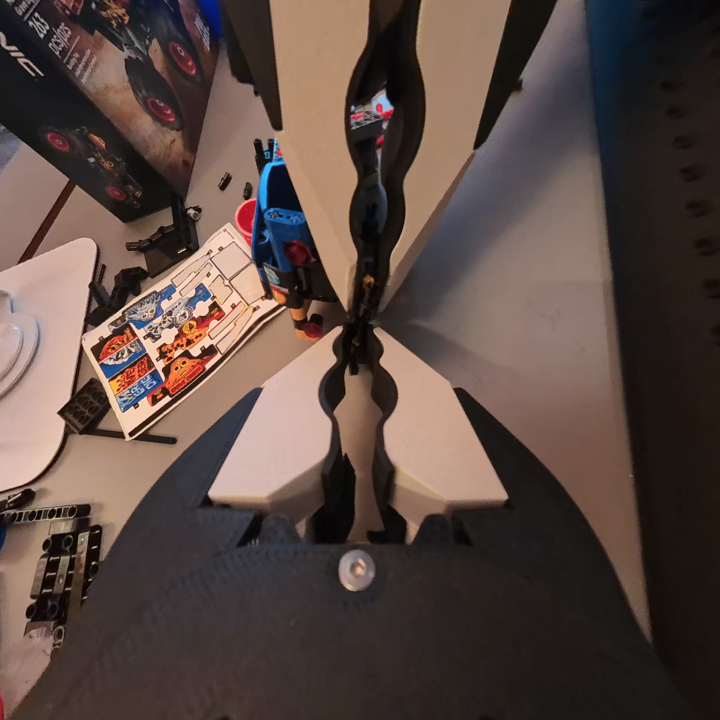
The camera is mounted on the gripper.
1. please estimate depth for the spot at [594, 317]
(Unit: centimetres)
In this image, the depth of the spot at [594, 317] is roughly 15.4 centimetres.
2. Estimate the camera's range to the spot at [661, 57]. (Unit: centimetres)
Relative to the camera, the spot at [661, 57] sits at a depth of 17.4 centimetres.
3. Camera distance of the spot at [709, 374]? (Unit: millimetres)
The range from the camera to the spot at [709, 374] is 118 millimetres.
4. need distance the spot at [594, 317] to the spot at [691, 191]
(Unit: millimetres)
The segment joining the spot at [594, 317] and the spot at [691, 191] has a length of 70 millimetres.
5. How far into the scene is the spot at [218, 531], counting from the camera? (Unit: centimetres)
In this image, the depth of the spot at [218, 531] is roughly 5.8 centimetres.
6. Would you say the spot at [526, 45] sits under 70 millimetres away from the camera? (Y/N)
N.
